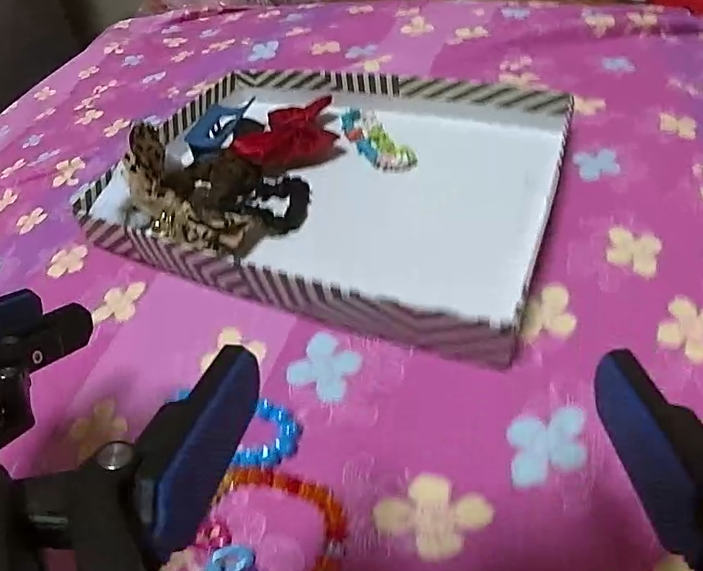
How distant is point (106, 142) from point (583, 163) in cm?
47.4

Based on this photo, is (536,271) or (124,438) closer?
(124,438)

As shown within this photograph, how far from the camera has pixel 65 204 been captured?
1.367 ft

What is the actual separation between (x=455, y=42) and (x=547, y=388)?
397 millimetres

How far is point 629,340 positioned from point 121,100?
2.074ft

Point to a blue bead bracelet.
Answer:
(273, 432)

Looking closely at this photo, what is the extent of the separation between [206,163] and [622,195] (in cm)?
29.7

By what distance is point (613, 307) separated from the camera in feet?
0.78

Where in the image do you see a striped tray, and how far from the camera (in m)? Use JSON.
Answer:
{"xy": [314, 293], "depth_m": 0.246}

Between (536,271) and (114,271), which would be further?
(114,271)

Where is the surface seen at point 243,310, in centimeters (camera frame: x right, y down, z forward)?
(-6.3, 1.5, 28.9)

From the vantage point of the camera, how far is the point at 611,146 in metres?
0.33

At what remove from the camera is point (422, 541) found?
0.598 ft

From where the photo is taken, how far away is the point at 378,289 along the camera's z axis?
0.28 m

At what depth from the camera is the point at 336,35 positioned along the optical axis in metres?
0.59

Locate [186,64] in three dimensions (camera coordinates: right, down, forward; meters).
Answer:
(-0.240, -0.297, 0.623)

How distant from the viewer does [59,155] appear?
50.8 centimetres

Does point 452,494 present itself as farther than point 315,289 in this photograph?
No

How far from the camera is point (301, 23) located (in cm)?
65.7
